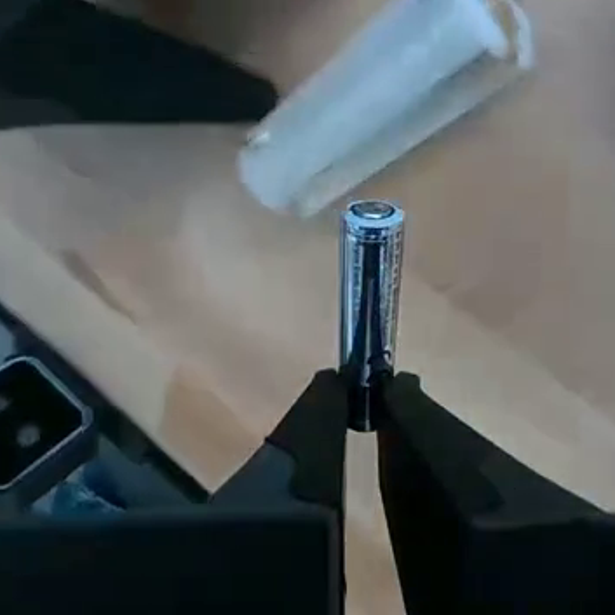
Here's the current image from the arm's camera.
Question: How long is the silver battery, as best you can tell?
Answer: About 28 mm.

